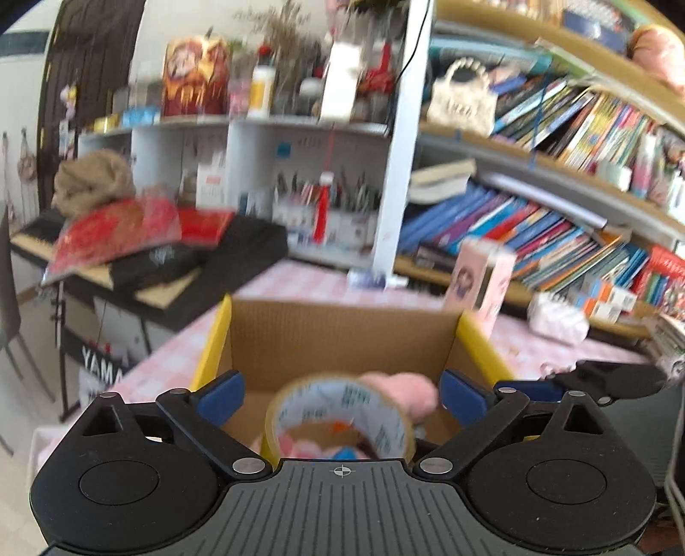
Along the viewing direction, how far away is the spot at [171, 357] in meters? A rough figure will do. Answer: It's roughly 0.34 m from the lens.
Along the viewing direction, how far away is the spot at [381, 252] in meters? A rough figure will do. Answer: It's roughly 0.61 m from the lens.
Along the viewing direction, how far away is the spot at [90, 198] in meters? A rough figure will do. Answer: It's roughly 0.66 m from the lens.
